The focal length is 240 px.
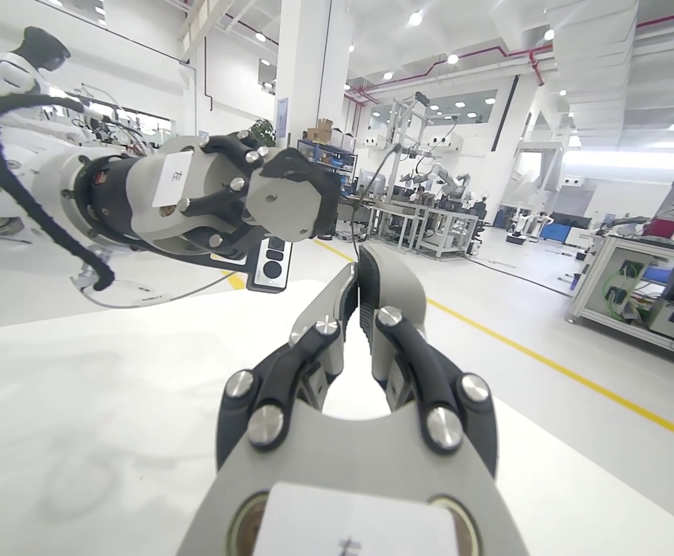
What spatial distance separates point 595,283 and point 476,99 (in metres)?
5.230

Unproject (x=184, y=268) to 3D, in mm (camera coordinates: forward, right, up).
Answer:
(2025, -1501, -71)

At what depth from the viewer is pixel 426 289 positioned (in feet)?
8.471

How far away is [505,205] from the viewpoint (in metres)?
5.683

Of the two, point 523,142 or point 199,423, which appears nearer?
point 199,423

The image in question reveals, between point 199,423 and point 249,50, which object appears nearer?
point 199,423

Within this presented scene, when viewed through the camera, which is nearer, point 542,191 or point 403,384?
point 403,384

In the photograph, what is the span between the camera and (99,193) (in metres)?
0.150

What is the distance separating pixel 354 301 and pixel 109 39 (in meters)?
7.695

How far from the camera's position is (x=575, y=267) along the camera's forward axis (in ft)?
14.944

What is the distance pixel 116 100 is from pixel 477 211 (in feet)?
24.514

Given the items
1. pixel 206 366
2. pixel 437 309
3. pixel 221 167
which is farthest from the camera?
pixel 437 309

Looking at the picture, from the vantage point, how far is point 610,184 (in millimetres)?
5031

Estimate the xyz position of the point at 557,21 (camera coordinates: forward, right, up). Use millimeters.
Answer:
(3228, 2783, 3306)

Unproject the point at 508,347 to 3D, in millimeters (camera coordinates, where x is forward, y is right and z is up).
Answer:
(1786, 1158, -666)

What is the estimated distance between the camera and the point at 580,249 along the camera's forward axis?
18.089 ft

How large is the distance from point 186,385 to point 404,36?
666.2cm

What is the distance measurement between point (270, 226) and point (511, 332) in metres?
2.407

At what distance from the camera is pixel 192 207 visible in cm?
13.0

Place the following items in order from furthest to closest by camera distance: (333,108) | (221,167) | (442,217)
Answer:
(333,108)
(442,217)
(221,167)

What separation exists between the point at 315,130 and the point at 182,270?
3804 mm

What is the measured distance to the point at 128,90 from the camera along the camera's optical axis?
15.806 feet

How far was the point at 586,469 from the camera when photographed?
0.286 meters
